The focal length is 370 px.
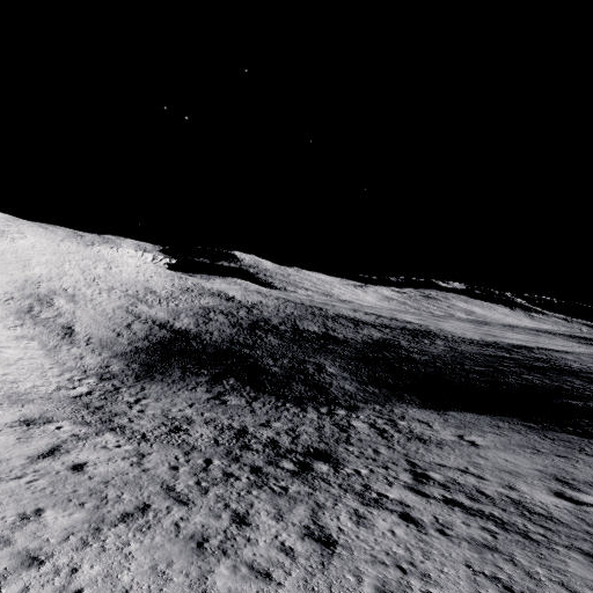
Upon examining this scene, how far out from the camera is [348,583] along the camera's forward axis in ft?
23.8

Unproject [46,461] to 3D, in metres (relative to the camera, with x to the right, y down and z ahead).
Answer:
(-8.67, 5.73, 12.79)

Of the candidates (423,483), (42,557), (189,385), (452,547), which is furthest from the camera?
(189,385)

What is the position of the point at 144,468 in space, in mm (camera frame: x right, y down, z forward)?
(-5480, 6170, 13355)

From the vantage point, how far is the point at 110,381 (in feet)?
113

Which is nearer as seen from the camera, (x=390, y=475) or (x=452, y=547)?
(x=452, y=547)

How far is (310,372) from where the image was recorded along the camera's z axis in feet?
135

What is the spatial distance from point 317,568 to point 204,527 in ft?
9.73

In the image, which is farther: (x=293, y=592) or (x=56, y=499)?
(x=56, y=499)

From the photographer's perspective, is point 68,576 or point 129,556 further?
point 129,556

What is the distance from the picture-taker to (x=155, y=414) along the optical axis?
24283mm

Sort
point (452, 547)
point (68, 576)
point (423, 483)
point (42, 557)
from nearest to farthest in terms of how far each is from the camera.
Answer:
point (68, 576) < point (42, 557) < point (452, 547) < point (423, 483)

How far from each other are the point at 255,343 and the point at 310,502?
42.8 m

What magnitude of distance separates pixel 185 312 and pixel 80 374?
103 feet

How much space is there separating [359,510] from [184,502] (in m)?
5.05

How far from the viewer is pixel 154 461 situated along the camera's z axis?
1440 cm

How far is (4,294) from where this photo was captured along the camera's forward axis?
1946 inches

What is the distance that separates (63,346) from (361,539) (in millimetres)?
44286

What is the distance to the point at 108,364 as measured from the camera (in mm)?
40819

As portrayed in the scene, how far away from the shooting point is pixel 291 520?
9.99 meters

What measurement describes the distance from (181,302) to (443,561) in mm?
68289

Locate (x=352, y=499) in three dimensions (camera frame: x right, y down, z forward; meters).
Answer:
(1.75, 6.45, 12.08)

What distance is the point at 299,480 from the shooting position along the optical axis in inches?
540
